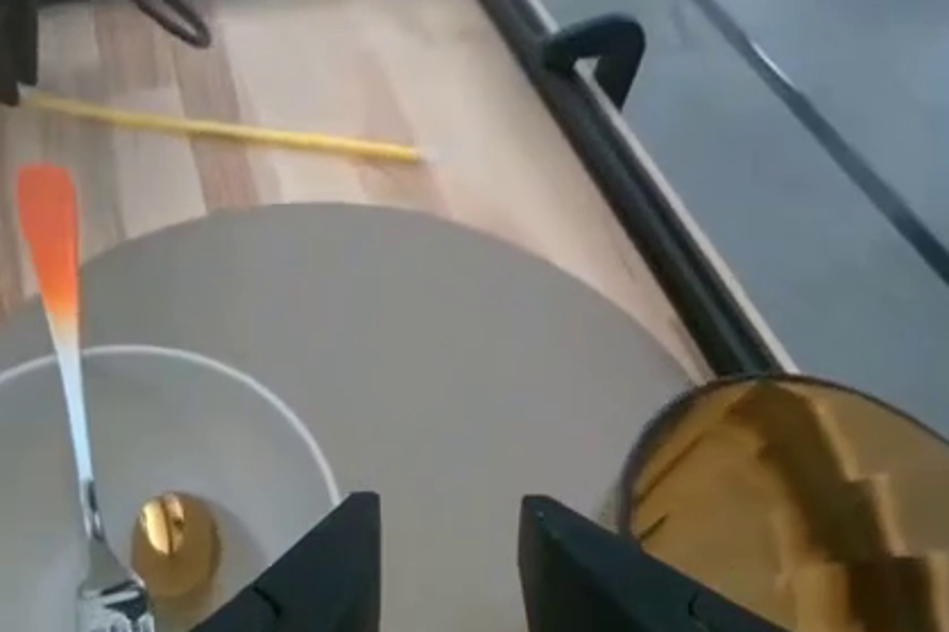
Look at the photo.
<question>Does the thin yellow stick seen at (225, 127) fail to be farther from the lens than the orange handle seen at (60, 327)?</question>
<answer>no</answer>
<question>Is a rightward sweep from the image centre the one that risks meeting the amber cup seen at (834, 531)?</question>
<answer>yes</answer>
<question>If someone pokes the right side of the amber cup seen at (834, 531) from the camera's perspective, does it slide farther or closer with respect to the thin yellow stick seen at (225, 127)?</question>
<answer>closer</answer>
<question>To line the orange handle seen at (60, 327) up vertically with the thin yellow stick seen at (225, 127) in the picture, must the orange handle seen at (60, 327) slide to the right?</question>
<answer>yes</answer>
<question>If your eyes travel down the frame, which of the orange handle seen at (60, 327) or the thin yellow stick seen at (225, 127) is the final one they meet?</question>
<answer>the orange handle</answer>
<question>If the lens is focused on the thin yellow stick seen at (225, 127), should I tell the photographer to turn the focus farther or nearer to sharpen the amber cup seen at (834, 531)?</question>
<answer>nearer</answer>
